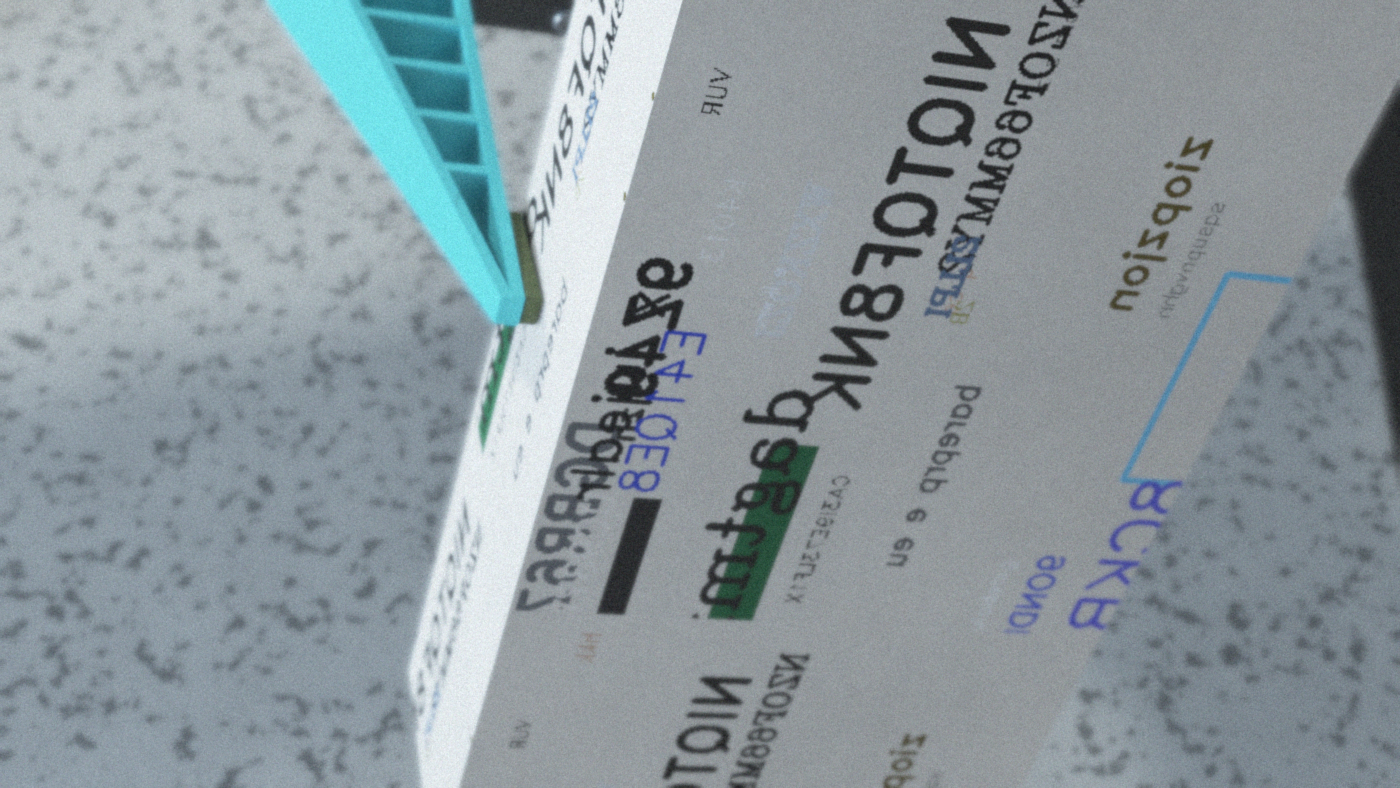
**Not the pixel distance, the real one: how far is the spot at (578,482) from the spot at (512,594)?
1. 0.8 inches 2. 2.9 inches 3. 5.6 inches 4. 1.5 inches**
1. 0.8 inches

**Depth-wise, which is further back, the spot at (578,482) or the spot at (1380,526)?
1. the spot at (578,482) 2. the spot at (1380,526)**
2. the spot at (1380,526)

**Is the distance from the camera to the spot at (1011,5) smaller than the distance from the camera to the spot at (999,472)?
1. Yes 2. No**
1. Yes

